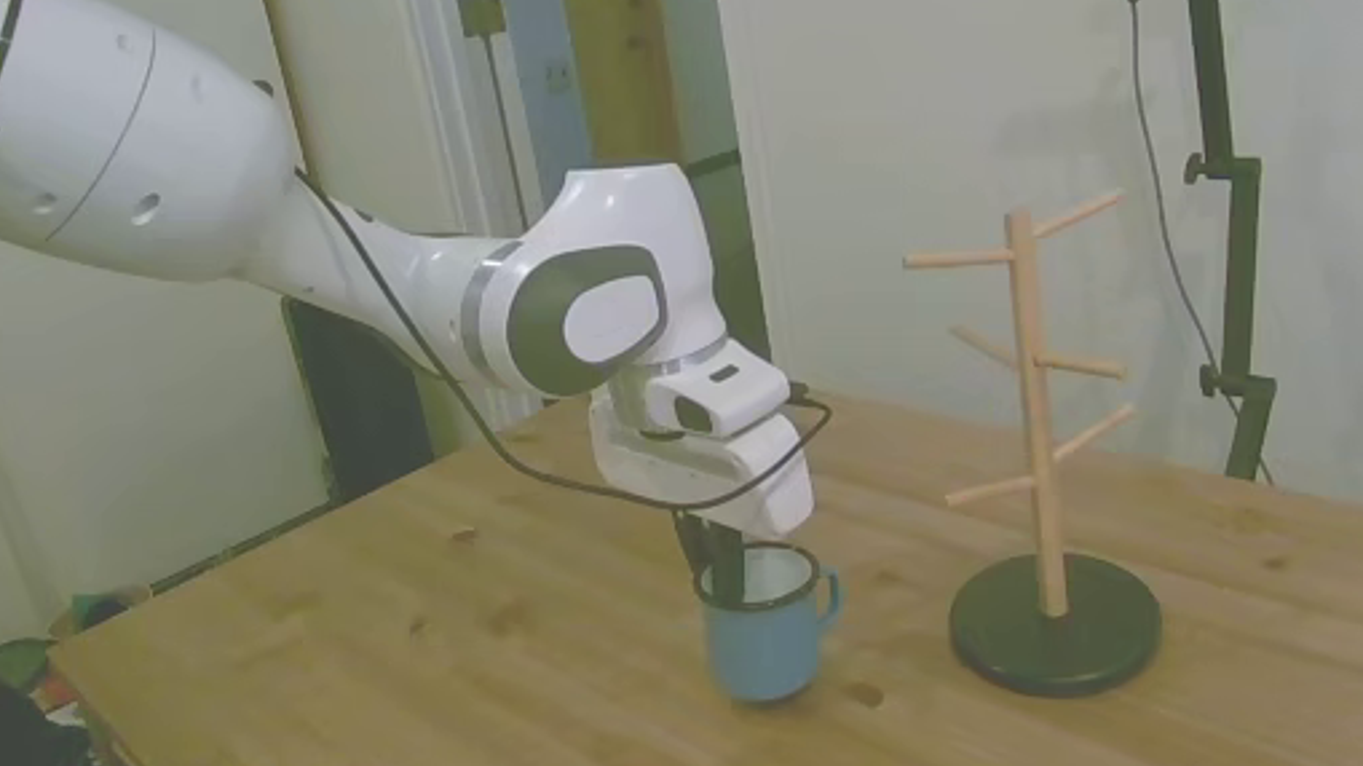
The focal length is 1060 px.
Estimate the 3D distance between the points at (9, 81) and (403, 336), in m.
0.292
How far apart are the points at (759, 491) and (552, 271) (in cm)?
19.4
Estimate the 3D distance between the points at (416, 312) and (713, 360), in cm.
18.9
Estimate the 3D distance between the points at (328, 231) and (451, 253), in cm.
7.8
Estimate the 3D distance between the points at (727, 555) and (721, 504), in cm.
6.5
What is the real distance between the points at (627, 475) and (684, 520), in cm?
5.6
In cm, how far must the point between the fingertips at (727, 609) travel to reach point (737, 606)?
1.0
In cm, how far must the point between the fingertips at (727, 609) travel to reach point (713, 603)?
1.5
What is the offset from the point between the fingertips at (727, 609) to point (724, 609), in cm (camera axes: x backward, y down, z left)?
1.6, -0.6, 0.1
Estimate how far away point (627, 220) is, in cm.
65.5
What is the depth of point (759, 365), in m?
0.708
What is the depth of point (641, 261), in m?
0.643
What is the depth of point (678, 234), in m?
0.678
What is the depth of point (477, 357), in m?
0.622
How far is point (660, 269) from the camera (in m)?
0.659
